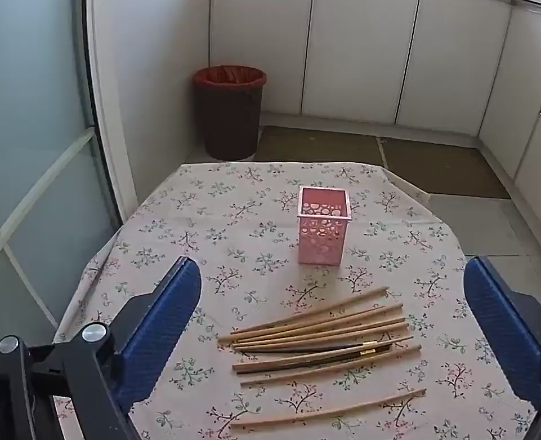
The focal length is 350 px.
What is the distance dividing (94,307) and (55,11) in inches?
16.23

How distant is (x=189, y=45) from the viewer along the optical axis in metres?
1.079

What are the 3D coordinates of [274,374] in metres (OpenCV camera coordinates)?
(-0.002, 0.195, 0.409)

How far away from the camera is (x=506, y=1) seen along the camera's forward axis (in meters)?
0.913

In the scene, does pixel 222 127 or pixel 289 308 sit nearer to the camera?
pixel 289 308

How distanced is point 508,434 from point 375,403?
0.602ft

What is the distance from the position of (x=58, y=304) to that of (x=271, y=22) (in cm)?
117.9

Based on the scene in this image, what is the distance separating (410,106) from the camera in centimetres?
130.1

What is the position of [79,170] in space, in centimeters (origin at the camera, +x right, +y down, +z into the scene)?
(-30.8, -6.4, 49.1)

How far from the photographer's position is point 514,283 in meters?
0.803

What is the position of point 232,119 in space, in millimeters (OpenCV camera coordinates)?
(-137, -343, 1165)

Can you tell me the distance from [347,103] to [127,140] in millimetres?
908

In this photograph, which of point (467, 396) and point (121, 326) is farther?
point (467, 396)

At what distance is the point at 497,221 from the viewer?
1013mm

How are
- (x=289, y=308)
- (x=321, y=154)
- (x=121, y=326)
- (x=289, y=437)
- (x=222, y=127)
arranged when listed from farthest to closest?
(x=321, y=154), (x=222, y=127), (x=289, y=308), (x=289, y=437), (x=121, y=326)

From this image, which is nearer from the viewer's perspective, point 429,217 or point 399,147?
point 429,217

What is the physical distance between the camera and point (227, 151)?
1262mm

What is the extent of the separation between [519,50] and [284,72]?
944 millimetres

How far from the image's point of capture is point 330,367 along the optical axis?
40.9 centimetres

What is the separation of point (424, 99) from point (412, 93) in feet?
0.191

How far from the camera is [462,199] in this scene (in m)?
1.111

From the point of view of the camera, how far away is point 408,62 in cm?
117.7

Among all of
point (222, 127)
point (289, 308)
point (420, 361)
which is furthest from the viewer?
point (222, 127)
